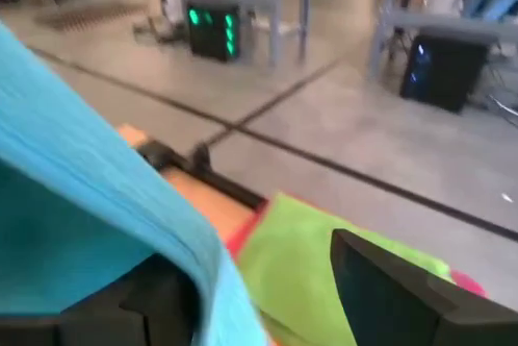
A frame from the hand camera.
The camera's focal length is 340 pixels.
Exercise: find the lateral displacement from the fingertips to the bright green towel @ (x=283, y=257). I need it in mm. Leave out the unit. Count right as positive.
35
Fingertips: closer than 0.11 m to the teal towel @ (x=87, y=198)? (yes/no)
Yes.
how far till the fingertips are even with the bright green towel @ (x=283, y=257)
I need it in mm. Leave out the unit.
230
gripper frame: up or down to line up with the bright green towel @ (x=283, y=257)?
down
